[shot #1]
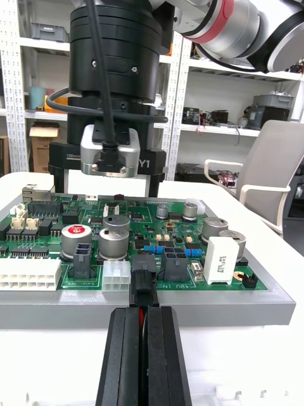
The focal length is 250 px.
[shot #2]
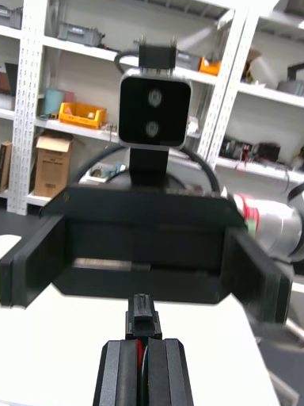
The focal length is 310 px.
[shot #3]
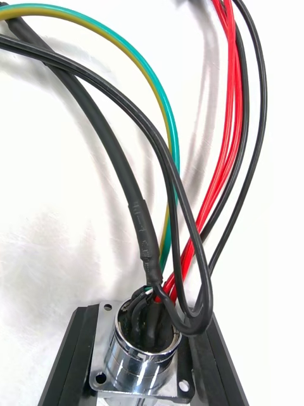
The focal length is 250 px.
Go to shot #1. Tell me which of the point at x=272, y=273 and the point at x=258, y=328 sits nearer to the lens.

the point at x=258, y=328

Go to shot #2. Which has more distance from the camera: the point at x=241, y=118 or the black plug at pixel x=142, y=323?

the point at x=241, y=118

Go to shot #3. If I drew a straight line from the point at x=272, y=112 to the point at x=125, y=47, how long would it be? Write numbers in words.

seven centimetres

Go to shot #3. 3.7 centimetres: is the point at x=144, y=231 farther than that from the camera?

yes

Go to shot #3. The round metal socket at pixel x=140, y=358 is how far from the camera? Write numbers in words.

eight centimetres

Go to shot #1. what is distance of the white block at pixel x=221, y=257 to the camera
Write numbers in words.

fifteen centimetres

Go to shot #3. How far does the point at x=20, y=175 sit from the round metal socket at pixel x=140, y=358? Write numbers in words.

nine centimetres

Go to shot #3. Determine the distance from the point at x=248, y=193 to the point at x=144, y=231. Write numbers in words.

five centimetres

